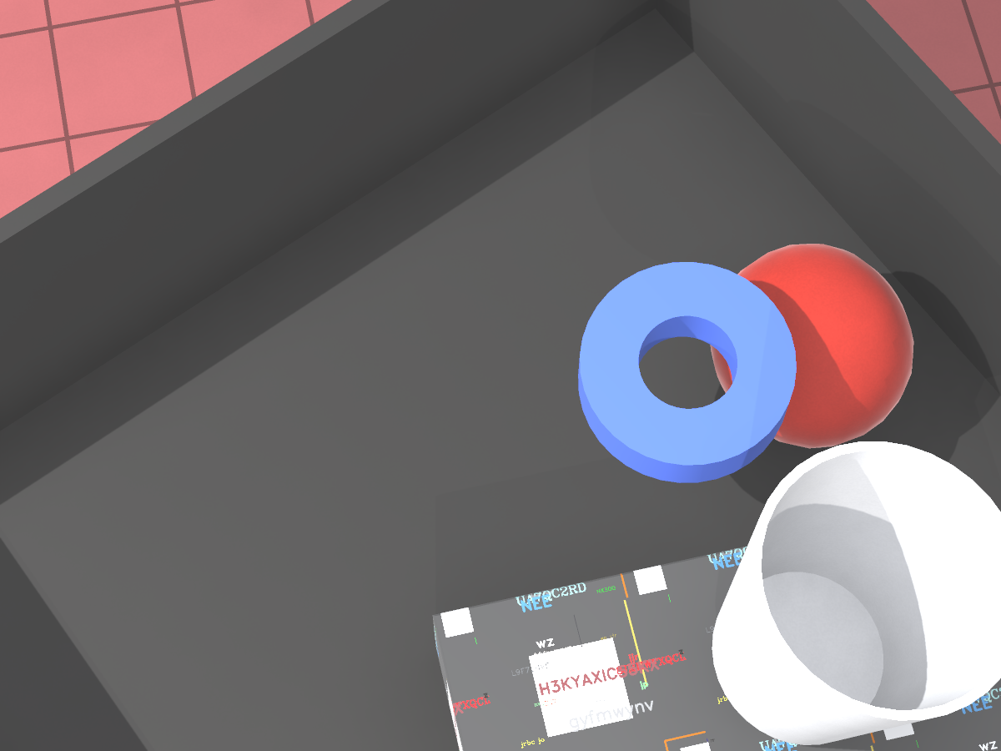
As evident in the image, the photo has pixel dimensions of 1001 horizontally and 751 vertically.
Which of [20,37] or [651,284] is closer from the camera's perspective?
[651,284]

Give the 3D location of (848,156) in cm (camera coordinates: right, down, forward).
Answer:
(12.4, -7.8, 85.6)

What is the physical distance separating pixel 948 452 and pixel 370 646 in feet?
0.706

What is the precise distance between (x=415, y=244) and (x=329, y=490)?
101 mm

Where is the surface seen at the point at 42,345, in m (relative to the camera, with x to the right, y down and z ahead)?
(-0.158, -0.010, 0.829)

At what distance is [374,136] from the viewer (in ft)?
2.833

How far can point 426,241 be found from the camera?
2.917ft

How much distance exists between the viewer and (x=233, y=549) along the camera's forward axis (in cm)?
84.1

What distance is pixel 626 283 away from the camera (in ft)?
2.583

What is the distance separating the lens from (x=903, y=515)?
2.444ft

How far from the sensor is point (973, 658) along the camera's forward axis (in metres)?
0.720

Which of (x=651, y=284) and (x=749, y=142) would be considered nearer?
(x=651, y=284)

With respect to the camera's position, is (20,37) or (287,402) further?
(20,37)

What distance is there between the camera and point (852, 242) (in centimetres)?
88.8

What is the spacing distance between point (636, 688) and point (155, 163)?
0.231 meters

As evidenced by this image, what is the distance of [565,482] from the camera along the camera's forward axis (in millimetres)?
851

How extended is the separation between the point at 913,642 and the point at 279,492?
230 mm
